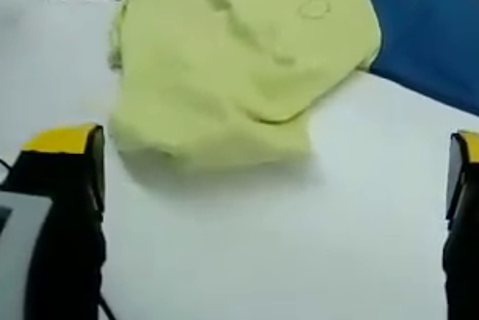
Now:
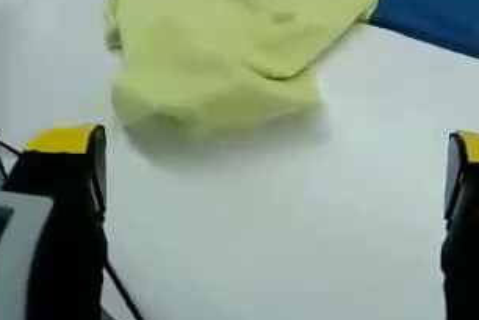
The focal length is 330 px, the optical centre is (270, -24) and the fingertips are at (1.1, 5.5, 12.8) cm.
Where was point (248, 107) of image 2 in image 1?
[241, 151]
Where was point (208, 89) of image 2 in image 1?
[203, 130]
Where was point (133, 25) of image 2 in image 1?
[135, 54]
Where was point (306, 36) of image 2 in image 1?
[304, 80]
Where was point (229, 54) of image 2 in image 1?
[226, 96]
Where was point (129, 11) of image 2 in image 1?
[132, 37]
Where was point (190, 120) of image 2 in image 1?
[183, 157]
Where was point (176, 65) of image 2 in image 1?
[173, 99]
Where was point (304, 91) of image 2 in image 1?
[297, 139]
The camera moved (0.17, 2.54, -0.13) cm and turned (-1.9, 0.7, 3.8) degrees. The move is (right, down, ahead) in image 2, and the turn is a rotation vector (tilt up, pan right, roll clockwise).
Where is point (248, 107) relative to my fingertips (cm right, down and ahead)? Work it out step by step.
Same point in image 1: (241, 151)
Lens distortion: too large to triangulate
Estimated depth ≈ 18.9 cm
Right of the camera ≈ -1.4 cm
Down from the camera ≈ 7.9 cm
From the fingertips = (right, down, depth) − fingertips = (-1.4, 7.9, 18.9) − (1.1, 5.5, 12.8) = (-2.5, 2.4, 6.1) cm
Would the fingertips close on that exact spot? no
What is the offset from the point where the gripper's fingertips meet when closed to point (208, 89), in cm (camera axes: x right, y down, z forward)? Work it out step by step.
Same point in image 1: (203, 130)
Lens distortion: too large to triangulate
Estimated depth ≈ 19.1 cm
Right of the camera ≈ -3.8 cm
Down from the camera ≈ 6.9 cm
From the fingertips = (right, down, depth) − fingertips = (-3.8, 6.9, 19.1) − (1.1, 5.5, 12.8) = (-4.9, 1.4, 6.3) cm
Would the fingertips close on that exact spot? no
